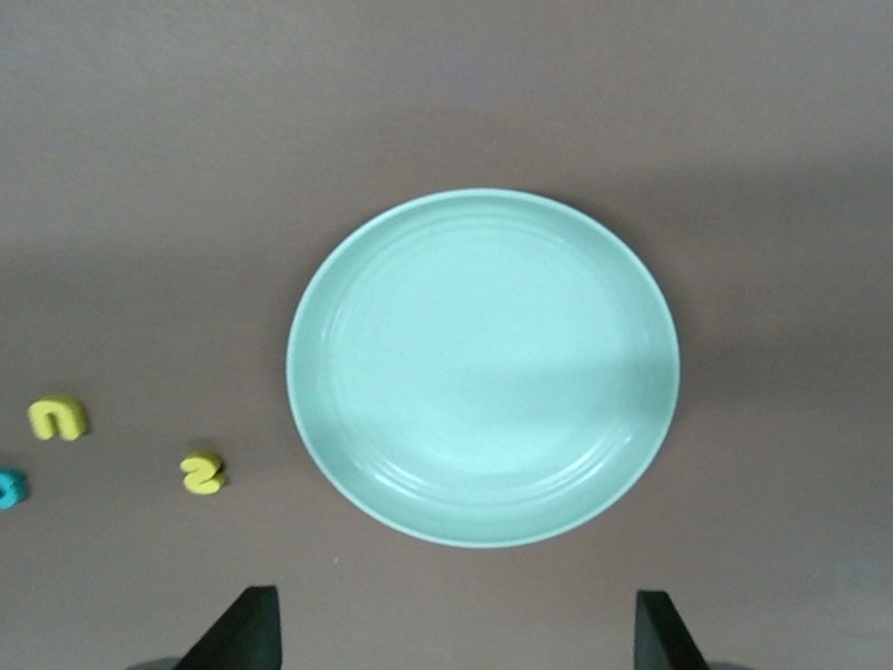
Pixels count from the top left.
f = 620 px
Along the gripper's pointing direction, the yellow letter at (x=55, y=416) lies ahead of the fingertips by nineteen centimetres.
The lateral offset of the yellow letter at (x=55, y=416) from the gripper fingertips is twenty-four centimetres left.
In the tool frame, the glossy mint green plate at (x=484, y=344) is offset from the fingertips by zero centimetres right, six centimetres up and seventeen centimetres forward.
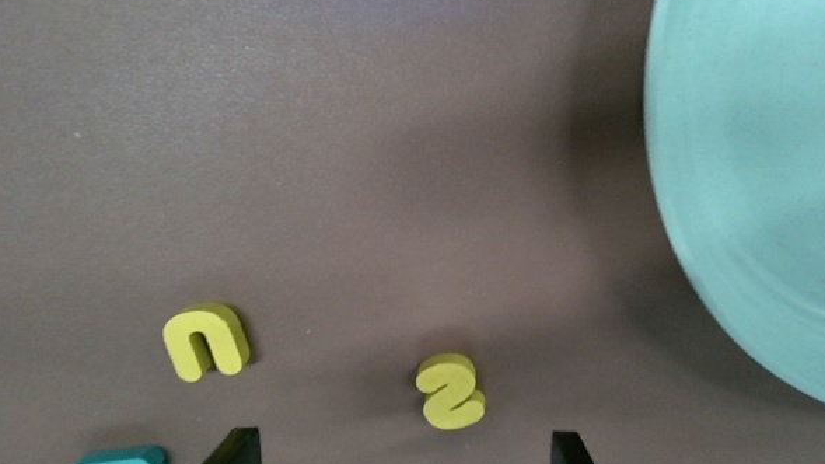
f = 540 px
The lateral offset of the glossy mint green plate at (x=768, y=73) from the gripper fingertips is ten centimetres right.
